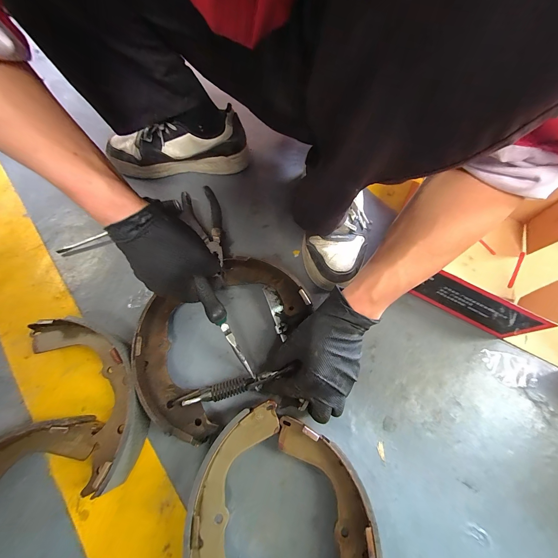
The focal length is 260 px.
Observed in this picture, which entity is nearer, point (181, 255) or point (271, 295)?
point (181, 255)

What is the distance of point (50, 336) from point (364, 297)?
42.6 centimetres

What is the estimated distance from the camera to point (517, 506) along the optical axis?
333 mm

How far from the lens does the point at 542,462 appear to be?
0.351 meters

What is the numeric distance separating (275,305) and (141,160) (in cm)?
38.6

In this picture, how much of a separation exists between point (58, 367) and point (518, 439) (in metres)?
0.655

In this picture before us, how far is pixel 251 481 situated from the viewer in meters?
0.326

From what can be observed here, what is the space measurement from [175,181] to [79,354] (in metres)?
0.347

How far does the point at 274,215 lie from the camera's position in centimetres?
50.2

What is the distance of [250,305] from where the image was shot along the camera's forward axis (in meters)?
0.428

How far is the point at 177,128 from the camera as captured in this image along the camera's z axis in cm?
44.8

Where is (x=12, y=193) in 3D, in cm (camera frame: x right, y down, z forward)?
(-52.5, -16.8, 51.1)

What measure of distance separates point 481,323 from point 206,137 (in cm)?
57.0

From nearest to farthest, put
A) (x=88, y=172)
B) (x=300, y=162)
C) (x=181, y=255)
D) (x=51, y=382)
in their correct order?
(x=88, y=172) → (x=181, y=255) → (x=51, y=382) → (x=300, y=162)

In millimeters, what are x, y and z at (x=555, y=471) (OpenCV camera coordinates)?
(369, 256, 346)

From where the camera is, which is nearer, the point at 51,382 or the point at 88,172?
the point at 88,172

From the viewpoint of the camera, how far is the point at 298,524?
1.007ft

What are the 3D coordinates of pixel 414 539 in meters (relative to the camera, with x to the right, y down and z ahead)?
(0.163, 0.311, 0.310)

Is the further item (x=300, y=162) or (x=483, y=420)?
(x=300, y=162)

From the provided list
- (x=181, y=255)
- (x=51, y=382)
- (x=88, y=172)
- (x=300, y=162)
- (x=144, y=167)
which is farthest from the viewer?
(x=300, y=162)

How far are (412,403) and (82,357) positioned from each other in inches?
19.21

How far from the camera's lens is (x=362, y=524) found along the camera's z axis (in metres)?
0.288

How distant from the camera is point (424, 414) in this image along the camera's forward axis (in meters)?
0.368
